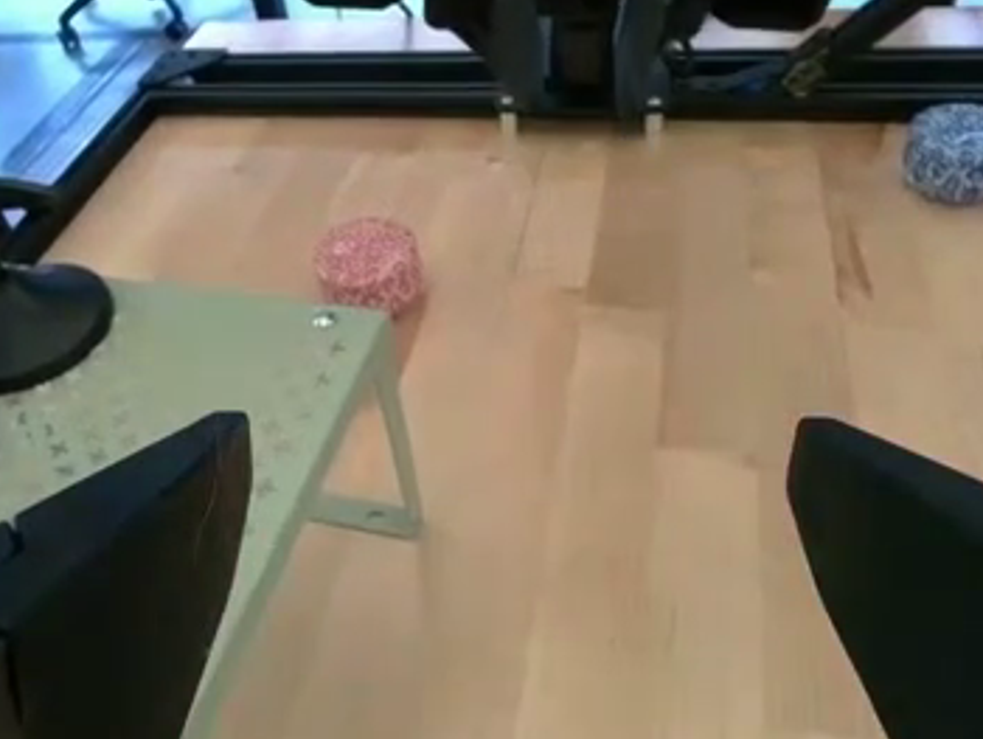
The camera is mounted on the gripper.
<question>What is the Euclidean distance from the gripper fingertips to the pink ball (mm)? Just the number.</question>
<answer>428</answer>
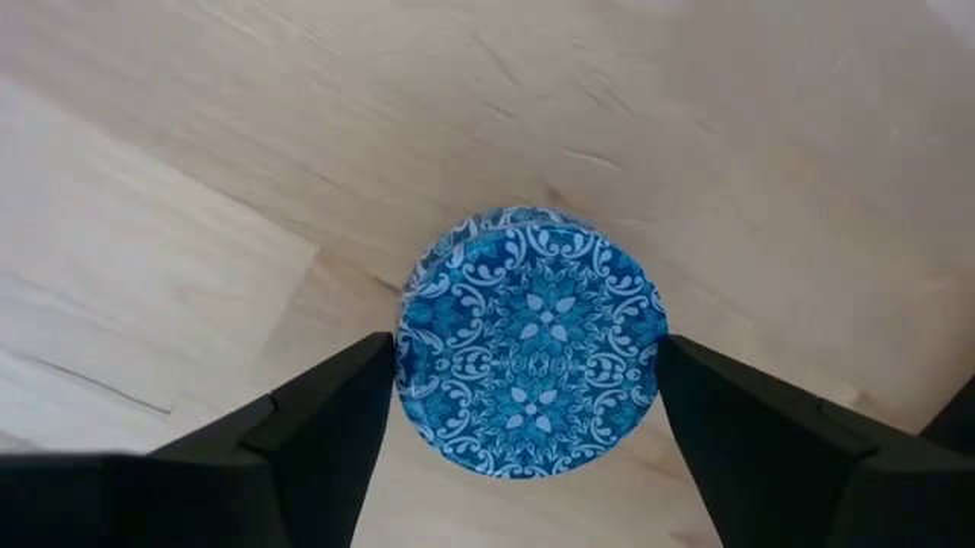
<question>What is the Euclidean distance from the gripper fingertips to the round blue patterned tin near <529, 343> (mm)? Just the number.</question>
<answer>9</answer>
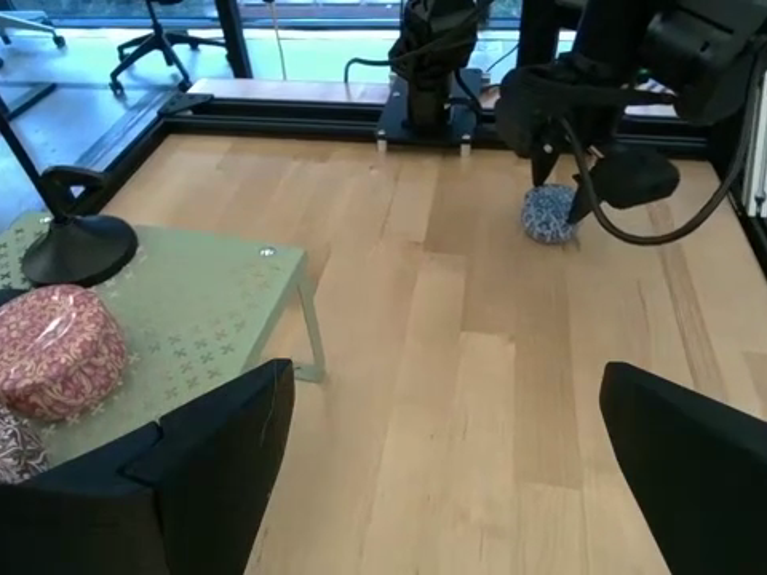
<question>What is the Euclidean distance from the gripper fingertips to the tin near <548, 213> (mm)? Just the number.</question>
<answer>446</answer>
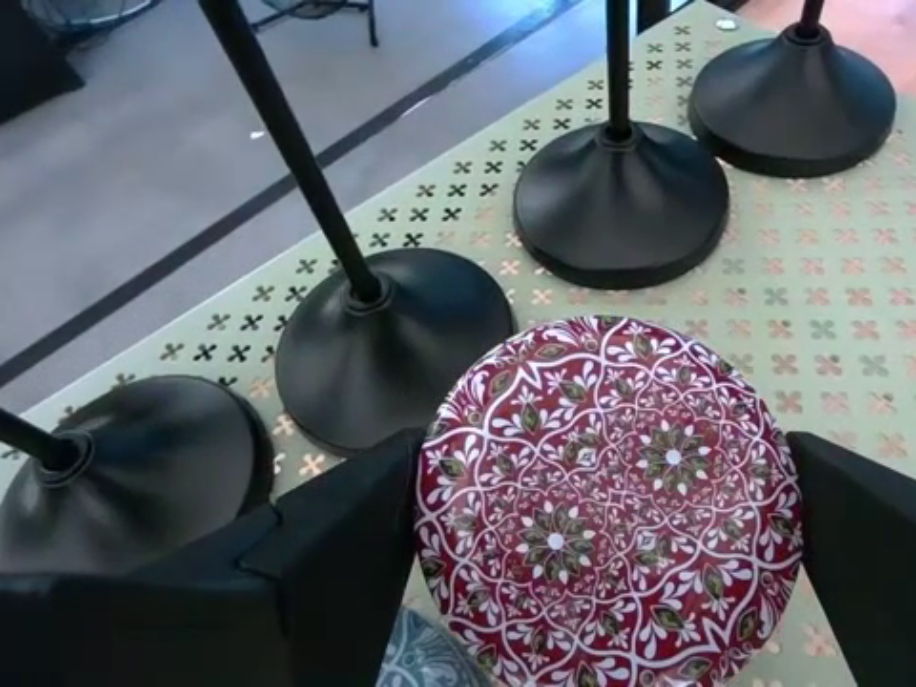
<question>What is the Euclidean distance from the gripper fingertips to the round red patterned dish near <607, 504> (mm)? Just the number.</question>
<answer>19</answer>
